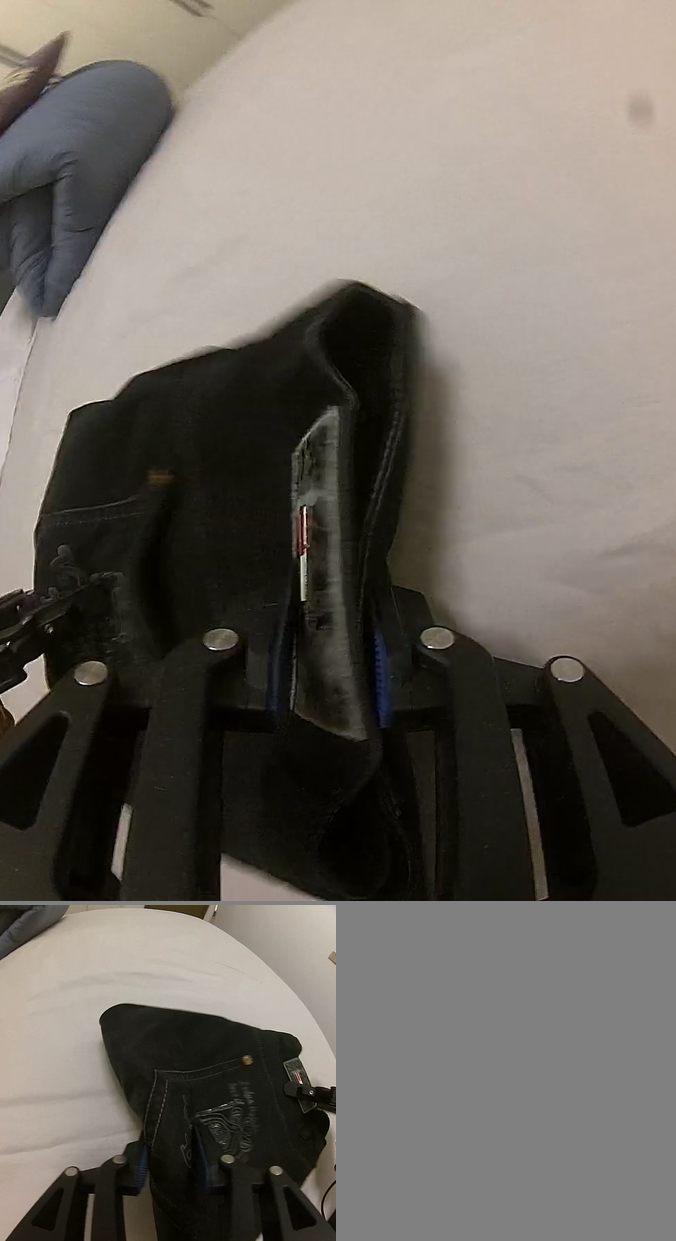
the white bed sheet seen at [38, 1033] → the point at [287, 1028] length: 15.7 inches
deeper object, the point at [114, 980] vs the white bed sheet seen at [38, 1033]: the point at [114, 980]
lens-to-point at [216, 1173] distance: 2.6 inches
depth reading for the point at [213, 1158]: 3.0 inches
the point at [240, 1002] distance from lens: 9.7 inches
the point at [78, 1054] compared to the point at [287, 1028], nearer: the point at [78, 1054]
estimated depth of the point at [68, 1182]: 2.1 inches
